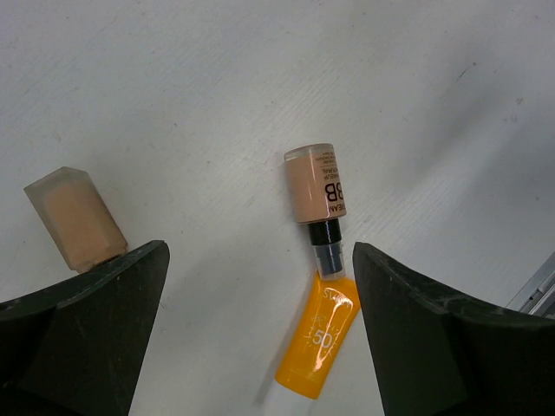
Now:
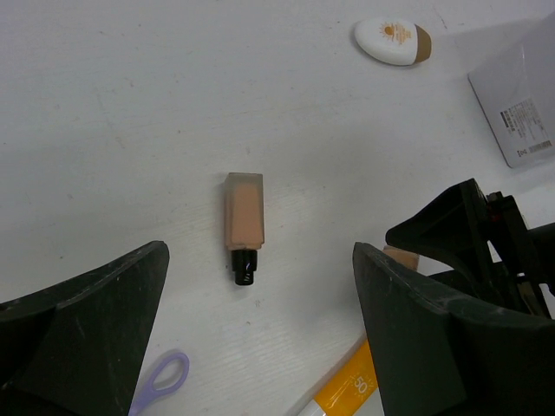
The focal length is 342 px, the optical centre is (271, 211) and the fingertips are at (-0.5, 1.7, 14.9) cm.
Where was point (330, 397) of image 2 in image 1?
[290, 369]
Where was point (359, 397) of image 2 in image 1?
[326, 354]
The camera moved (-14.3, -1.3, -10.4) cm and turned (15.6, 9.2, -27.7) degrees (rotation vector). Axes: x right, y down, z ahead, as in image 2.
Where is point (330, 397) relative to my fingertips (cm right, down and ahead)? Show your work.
Match in image 1: (290, 369)
Lens distortion: small
Without the rotation = (290, 369) rotated by (-15.6, -9.2, 27.7) degrees = (117, 478)
Shift in x = 117 - 330 = -213 px
Pixels from centre = 117 - 271 = -154 px
Depth = (focal length * move right - pixels from centre * move ahead) / shift = (342 * (-14.3) - (-154) * (-10.4)) / (-213) = (-4890.6 - 1601.6) / (-213) = -6492.2 / (-213) = 30.5 cm
Right of the camera ~ 5.4 cm
Down from the camera ~ 16.8 cm
Offset = (right, down, depth) - fingertips = (5.4, 16.8, 30.5) - (-0.5, 1.7, 14.9) = (5.9, 15.1, 15.6) cm
Between the fingers? no
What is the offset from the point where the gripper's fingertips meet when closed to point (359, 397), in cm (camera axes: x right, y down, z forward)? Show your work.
Match in image 1: (326, 354)
Lens distortion: small
Without the rotation = (326, 354) rotated by (-15.6, -9.2, 27.7) degrees = (166, 476)
Shift in x = 166 - 359 = -193 px
Pixels from centre = 166 - 271 = -105 px
Depth = (focal length * move right - pixels from centre * move ahead) / shift = (342 * (-14.3) - (-105) * (-10.4)) / (-193) = (-4890.6 - 1092) / (-193) = -5982.6 / (-193) = 31.0 cm
Right of the camera ~ 8.1 cm
Down from the camera ~ 17.1 cm
Offset = (right, down, depth) - fingertips = (8.1, 17.1, 31.0) - (-0.5, 1.7, 14.9) = (8.6, 15.4, 16.1) cm
Between the fingers? no
